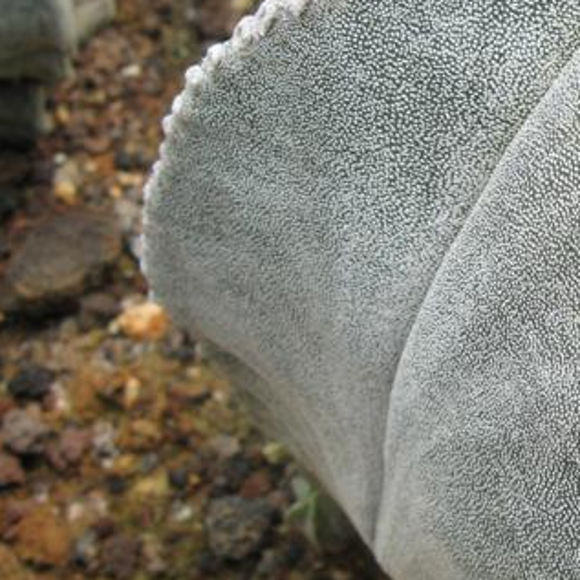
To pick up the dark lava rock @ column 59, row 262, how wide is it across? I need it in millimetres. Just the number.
15
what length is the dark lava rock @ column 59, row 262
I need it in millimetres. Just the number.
26
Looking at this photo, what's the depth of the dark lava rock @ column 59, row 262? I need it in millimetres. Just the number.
436
